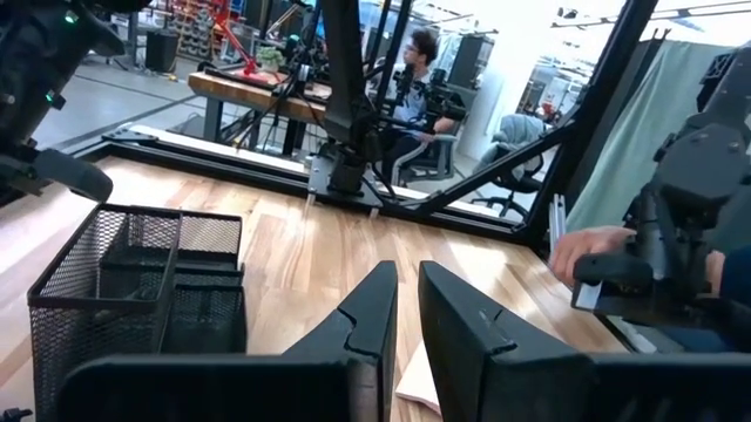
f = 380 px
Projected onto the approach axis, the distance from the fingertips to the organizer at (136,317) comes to 7.8 centimeters.
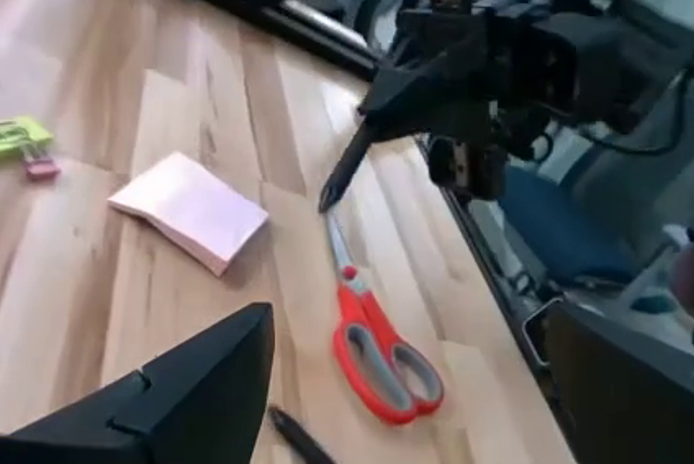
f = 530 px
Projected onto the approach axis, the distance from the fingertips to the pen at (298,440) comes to 11.2 centimeters.
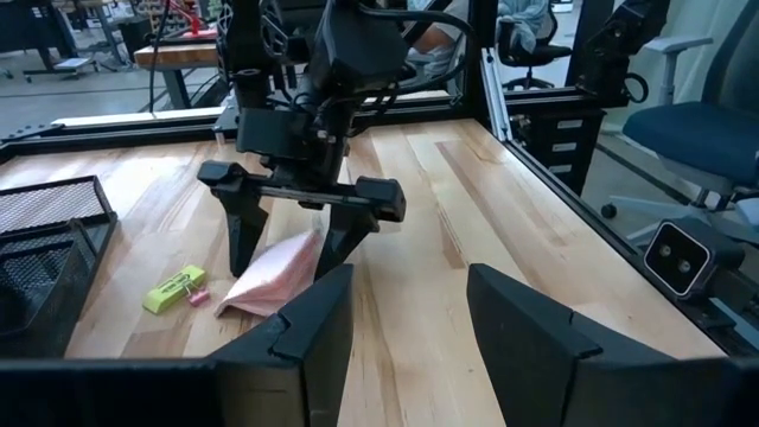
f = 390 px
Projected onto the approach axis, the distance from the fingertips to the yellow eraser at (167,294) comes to 17.1 centimeters.
